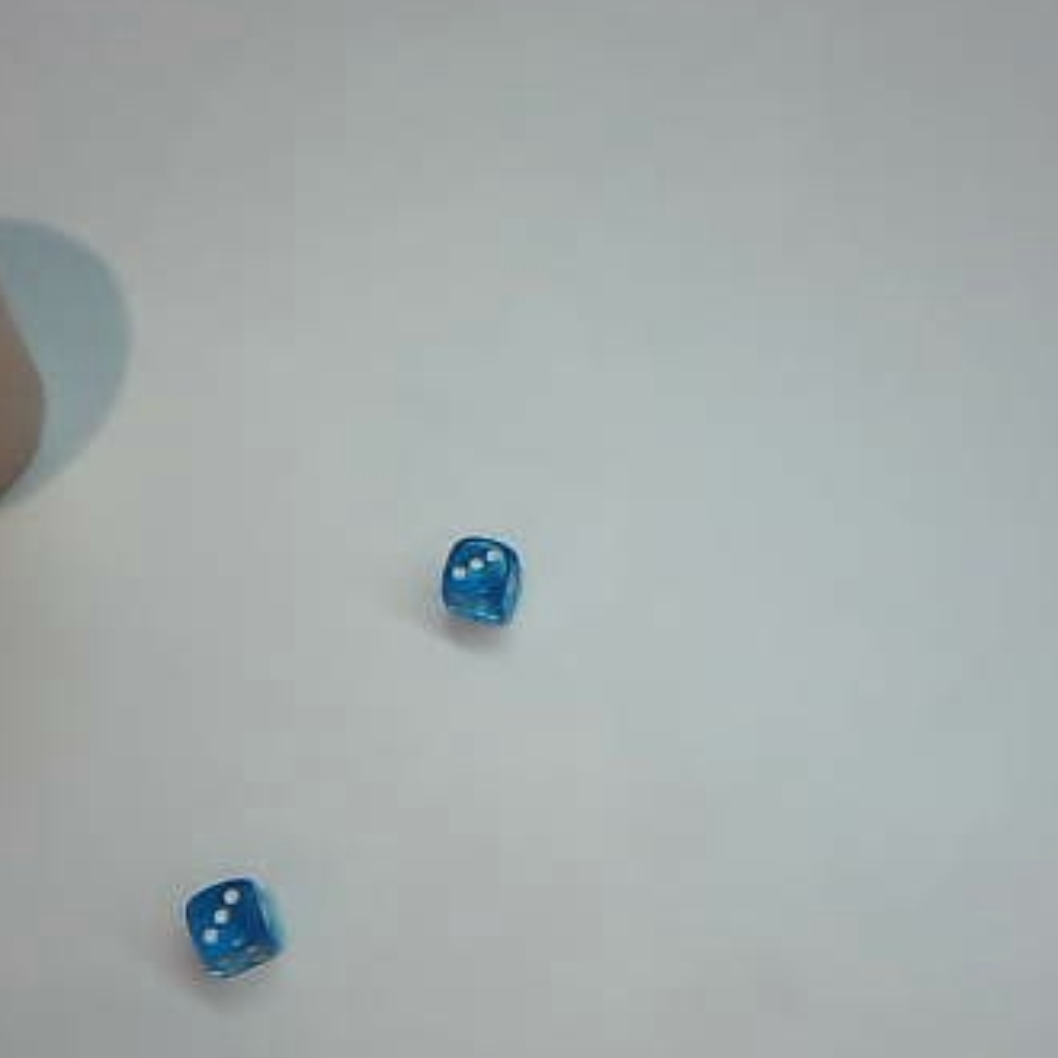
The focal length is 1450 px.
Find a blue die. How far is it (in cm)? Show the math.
Location: (232, 918)
Edges: (220, 883), (249, 971)
Span in pixels = sqrt((249 - 220)**2 + (971 - 883)**2) = 93 px
True span ~ 1.5 cm
Distance from the camera = focal length * true span / span in pixels = 1450 * 1.5 / 93 = 23.4 cm
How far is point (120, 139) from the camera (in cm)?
33.4
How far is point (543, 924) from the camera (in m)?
0.24
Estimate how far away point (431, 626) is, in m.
0.27
